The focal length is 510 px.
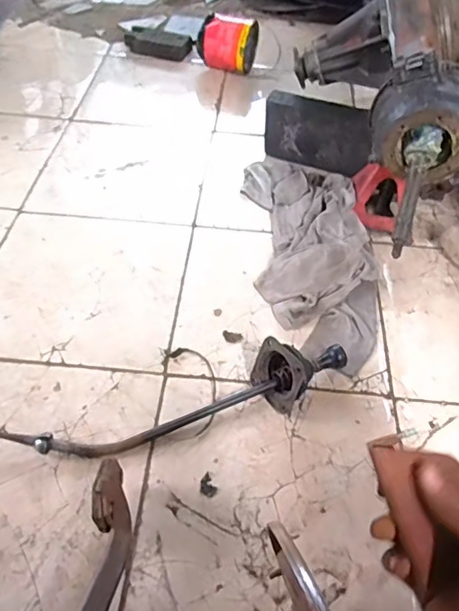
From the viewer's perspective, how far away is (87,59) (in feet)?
5.003

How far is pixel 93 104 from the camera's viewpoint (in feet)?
4.623

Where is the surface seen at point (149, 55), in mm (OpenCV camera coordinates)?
(-248, -769, 1579)

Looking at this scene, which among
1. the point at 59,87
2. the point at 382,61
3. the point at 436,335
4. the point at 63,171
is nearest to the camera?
the point at 436,335

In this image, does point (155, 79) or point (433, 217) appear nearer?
point (433, 217)

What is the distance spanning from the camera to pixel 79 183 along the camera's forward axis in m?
1.205

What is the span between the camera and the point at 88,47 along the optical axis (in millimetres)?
1566

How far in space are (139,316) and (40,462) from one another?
1.025 feet

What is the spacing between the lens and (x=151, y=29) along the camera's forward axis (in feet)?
5.336

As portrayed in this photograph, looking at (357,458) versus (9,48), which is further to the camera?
(9,48)

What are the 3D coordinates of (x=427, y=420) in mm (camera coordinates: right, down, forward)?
(335, 195, 864)

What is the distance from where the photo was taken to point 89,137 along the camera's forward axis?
51.88 inches

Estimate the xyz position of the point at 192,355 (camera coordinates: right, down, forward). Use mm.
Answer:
(-67, 91, 923)

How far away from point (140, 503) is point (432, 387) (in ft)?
1.753

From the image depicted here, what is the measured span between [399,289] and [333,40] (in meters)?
0.569

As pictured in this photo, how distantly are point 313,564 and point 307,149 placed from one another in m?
0.929

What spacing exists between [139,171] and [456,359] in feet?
2.714

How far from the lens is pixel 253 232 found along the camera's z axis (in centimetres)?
114.5

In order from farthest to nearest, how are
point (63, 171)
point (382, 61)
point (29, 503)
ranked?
1. point (63, 171)
2. point (382, 61)
3. point (29, 503)

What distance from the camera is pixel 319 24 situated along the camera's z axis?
1.760 m

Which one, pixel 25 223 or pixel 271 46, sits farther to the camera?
pixel 271 46

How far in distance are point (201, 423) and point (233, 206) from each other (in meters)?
0.556

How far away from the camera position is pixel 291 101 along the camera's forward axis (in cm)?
119.5
